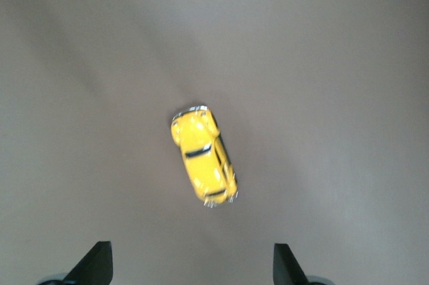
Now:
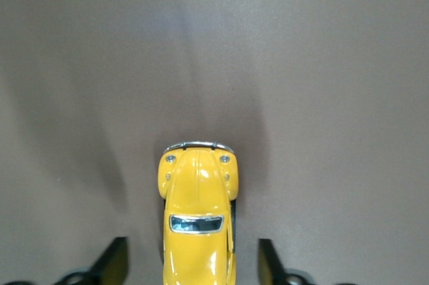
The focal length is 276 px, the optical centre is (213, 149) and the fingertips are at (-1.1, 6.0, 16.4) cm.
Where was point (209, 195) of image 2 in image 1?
[201, 136]
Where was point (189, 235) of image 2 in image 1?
[197, 160]
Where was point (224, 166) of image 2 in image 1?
[204, 117]
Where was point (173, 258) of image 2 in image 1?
[195, 177]
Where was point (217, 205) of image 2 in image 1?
[206, 140]
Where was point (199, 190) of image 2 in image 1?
[195, 135]
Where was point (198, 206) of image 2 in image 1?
[197, 144]
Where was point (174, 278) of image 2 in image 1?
[201, 190]
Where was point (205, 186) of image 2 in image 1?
[197, 132]
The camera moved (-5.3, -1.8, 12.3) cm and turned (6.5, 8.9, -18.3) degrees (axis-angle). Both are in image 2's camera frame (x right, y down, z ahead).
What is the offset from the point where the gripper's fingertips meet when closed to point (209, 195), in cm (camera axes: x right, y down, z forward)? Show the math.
Same point in image 1: (201, 136)
Lens distortion: small
With the camera's turn undone = (201, 136) rotated by (-6.5, -8.9, 18.3) degrees = (158, 157)
Shift in x = 158 - 209 = -51 px
Pixels from centre = 158 - 213 = -55 px
Depth = (focal length * move right - pixels from centre * move ahead) / shift = (276 * (-5.3) - (-55) * 12.3) / (-51) = (-1462.8 - (-676.5)) / (-51) = -786.3 / (-51) = 15.4 cm
Right of the camera = (x - centre x) * depth / focal length = (209 - 213) * 15.4 / 276 = -0.2 cm
Down from the camera = (y - centre y) * depth / focal length = (195 - 149) * 15.4 / 276 = 2.6 cm
Offset = (right, down, depth) - fingertips = (-0.2, 2.6, 15.4) - (-1.1, 6.0, 16.4) = (0.9, -3.4, -1.0) cm
Between the fingers? no
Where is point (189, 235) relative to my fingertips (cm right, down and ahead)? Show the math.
Same point in image 1: (197, 160)
Lens distortion: small
With the camera's turn undone = (197, 160) rotated by (-6.5, -8.9, 18.3) degrees = (146, 179)
Shift in y = 179 - 235 = -56 px
Pixels from centre = 179 - 149 = 30 px
Depth = (focal length * move down - pixels from centre * move ahead) / shift = (276 * (-1.8) - 30 * 12.3) / (-56) = (-496.8 - 369) / (-56) = -865.8 / (-56) = 15.5 cm
Right of the camera = (x - centre x) * depth / focal length = (189 - 213) * 15.5 / 276 = -1.3 cm
Down from the camera = (y - centre y) * depth / focal length = (235 - 149) * 15.5 / 276 = 4.8 cm
Offset = (right, down, depth) - fingertips = (-1.3, 4.8, 15.5) - (-1.1, 6.0, 16.4) = (-0.2, -1.2, -0.9) cm
Between the fingers? maybe
